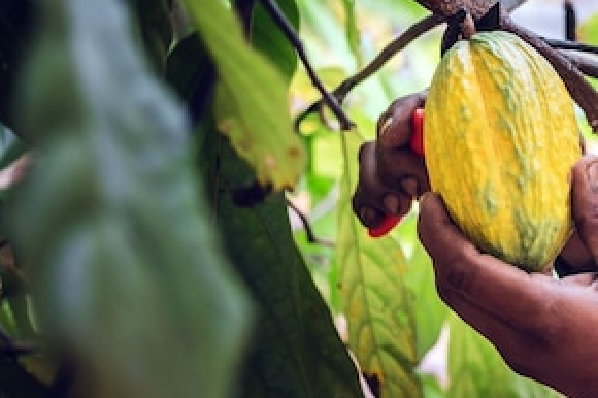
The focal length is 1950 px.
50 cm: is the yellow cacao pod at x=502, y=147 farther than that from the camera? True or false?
True
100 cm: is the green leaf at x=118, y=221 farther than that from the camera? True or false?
False
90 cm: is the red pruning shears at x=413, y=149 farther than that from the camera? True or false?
True
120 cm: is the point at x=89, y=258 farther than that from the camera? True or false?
False
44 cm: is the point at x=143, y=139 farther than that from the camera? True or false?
True
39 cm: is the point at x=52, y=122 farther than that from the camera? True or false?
True
